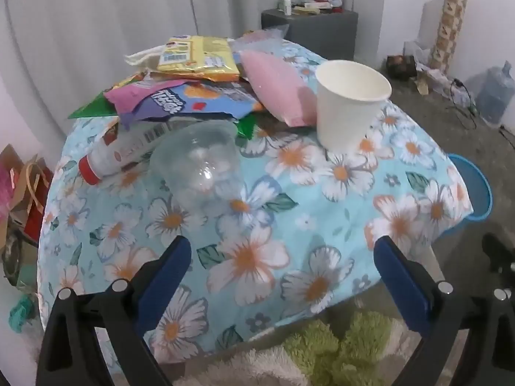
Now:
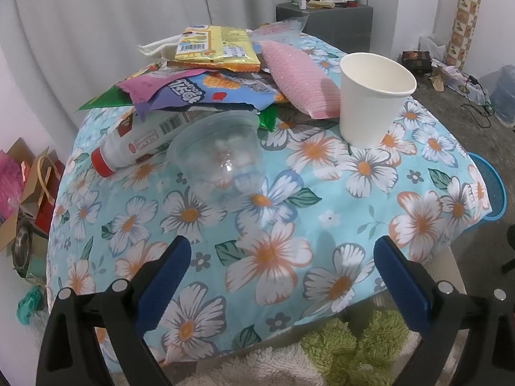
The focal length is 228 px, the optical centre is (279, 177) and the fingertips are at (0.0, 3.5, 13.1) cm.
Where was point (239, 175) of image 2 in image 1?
[219, 181]
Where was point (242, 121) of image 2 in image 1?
[221, 130]
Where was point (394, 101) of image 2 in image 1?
[371, 107]
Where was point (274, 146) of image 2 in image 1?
[253, 153]
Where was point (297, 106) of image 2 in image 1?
[275, 115]
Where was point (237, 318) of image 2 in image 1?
[219, 319]
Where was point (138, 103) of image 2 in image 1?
[123, 114]
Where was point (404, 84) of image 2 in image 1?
[379, 90]
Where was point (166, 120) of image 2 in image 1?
[150, 129]
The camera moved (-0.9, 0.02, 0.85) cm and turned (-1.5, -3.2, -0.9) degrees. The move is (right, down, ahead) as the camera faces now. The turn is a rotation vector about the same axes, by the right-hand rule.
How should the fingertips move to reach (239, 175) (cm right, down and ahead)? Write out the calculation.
Same point in image 1: (219, 181)
Lens distortion: small
With the camera's turn undone = (219, 181) rotated by (1.5, 3.2, 0.9) degrees = (232, 174)
Disparity in x = 232 − 239 = -7 px, too small to triangulate
Estimated depth ≈ 21.2 cm
Right of the camera = (x − centre x) × depth ÷ focal length = (239 − 279) × 21.2 ÷ 228 = -3.7 cm
Down from the camera = (y − centre y) × depth ÷ focal length = (175 − 177) × 21.2 ÷ 228 = -0.2 cm
Offset = (right, down, depth) − fingertips = (-3.7, -0.2, 21.2) − (0.0, 3.5, 13.1) = (-3.7, -3.7, 8.1) cm
Would the fingertips close on that exact spot? no
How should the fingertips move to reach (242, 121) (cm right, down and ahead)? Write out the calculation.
Same point in image 1: (221, 130)
Lens distortion: small
With the camera's turn undone = (221, 130) rotated by (1.5, 3.2, 0.9) degrees = (235, 124)
Disparity in x = 235 − 242 = -7 px, too small to triangulate
Estimated depth ≈ 21.5 cm
Right of the camera ≈ -3.6 cm
Down from the camera ≈ -5.4 cm
Offset = (right, down, depth) − fingertips = (-3.6, -5.4, 21.5) − (0.0, 3.5, 13.1) = (-3.6, -8.9, 8.4) cm
Would the fingertips close on that exact spot? no
